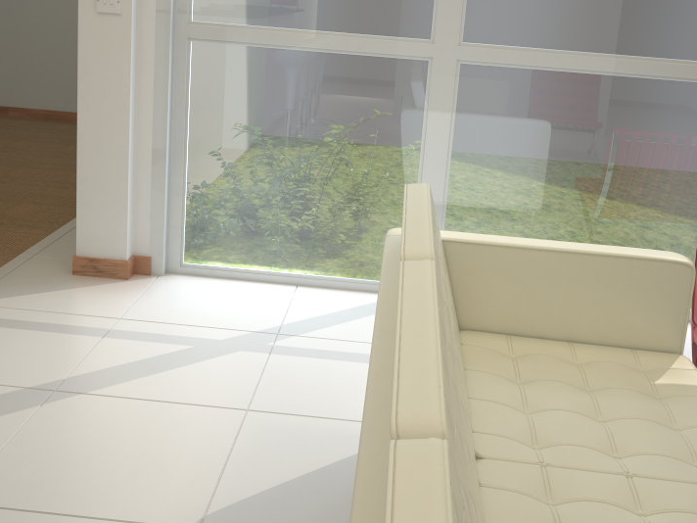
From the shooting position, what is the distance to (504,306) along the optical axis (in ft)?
9.12

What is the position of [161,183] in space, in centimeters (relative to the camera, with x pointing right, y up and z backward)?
(-92, 38, -426)

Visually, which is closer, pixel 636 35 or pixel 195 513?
pixel 195 513

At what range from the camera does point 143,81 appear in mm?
4116

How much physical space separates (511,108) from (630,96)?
1.84ft

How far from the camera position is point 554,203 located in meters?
4.21

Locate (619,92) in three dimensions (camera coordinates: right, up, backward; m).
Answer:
(1.28, 0.80, -4.03)

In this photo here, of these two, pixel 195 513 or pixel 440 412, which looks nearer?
pixel 440 412

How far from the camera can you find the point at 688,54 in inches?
155

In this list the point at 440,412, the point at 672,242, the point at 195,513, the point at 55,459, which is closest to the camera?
the point at 440,412

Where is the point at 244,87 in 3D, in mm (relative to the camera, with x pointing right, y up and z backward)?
(-507, 843, -4155)

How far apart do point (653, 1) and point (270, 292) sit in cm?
228

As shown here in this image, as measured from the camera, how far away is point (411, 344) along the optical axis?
1469 millimetres

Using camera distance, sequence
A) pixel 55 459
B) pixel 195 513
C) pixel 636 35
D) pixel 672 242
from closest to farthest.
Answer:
1. pixel 195 513
2. pixel 55 459
3. pixel 636 35
4. pixel 672 242

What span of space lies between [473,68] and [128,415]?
2.21m

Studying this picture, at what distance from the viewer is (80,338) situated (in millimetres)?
3631

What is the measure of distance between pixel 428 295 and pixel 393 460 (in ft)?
1.97

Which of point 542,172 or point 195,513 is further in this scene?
point 542,172

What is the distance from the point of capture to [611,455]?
85.5 inches

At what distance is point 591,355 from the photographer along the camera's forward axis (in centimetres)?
272

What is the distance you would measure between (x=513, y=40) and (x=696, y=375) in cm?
195

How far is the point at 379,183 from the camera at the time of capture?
13.9 feet

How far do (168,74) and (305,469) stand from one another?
7.00ft
